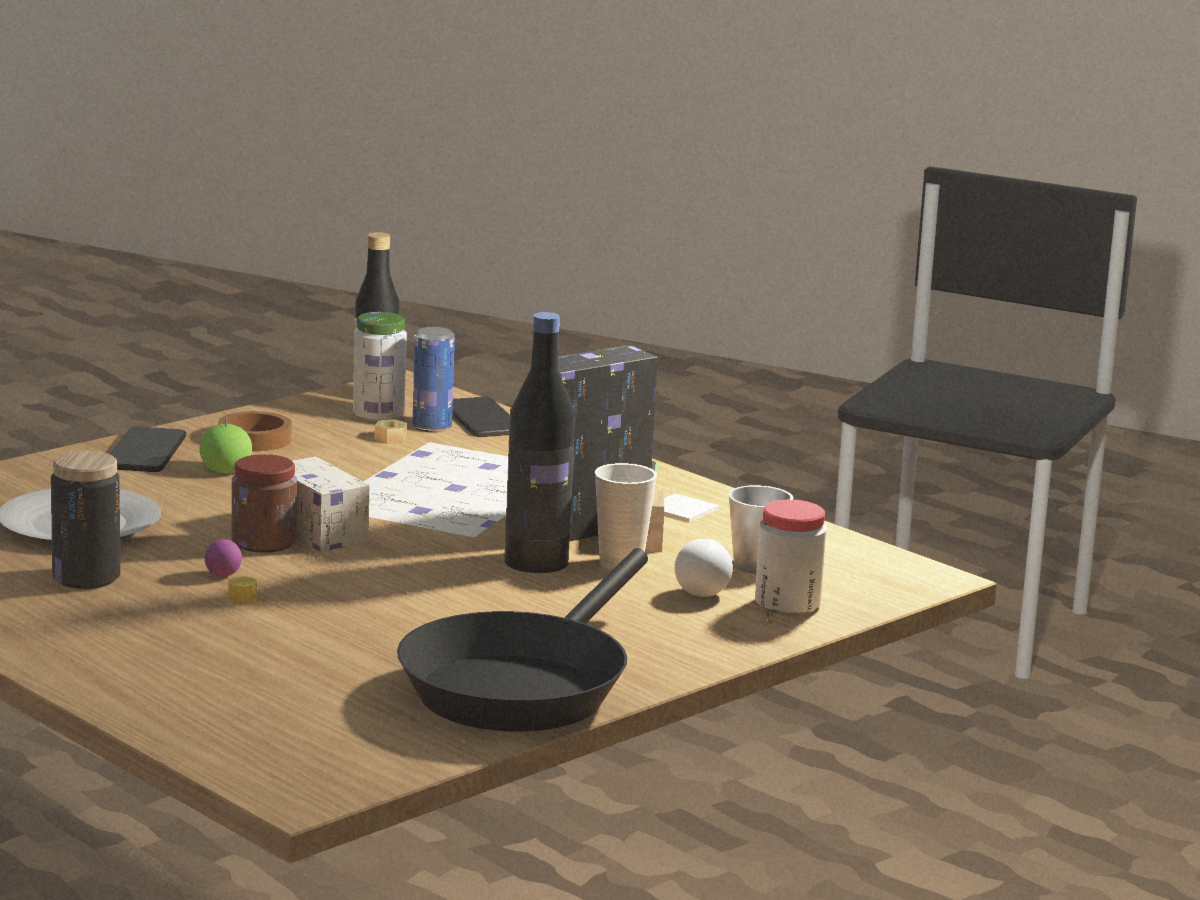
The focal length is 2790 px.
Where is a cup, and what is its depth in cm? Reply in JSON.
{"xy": [623, 510], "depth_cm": 323.9}
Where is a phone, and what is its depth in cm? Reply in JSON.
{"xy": [147, 448], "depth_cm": 359.5}
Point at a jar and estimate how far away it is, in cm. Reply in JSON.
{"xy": [790, 557], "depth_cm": 313.8}
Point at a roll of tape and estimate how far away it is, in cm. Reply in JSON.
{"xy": [262, 428], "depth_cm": 370.9}
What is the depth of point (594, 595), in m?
3.047
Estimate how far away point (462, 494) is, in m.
3.506
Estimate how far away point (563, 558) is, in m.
3.269
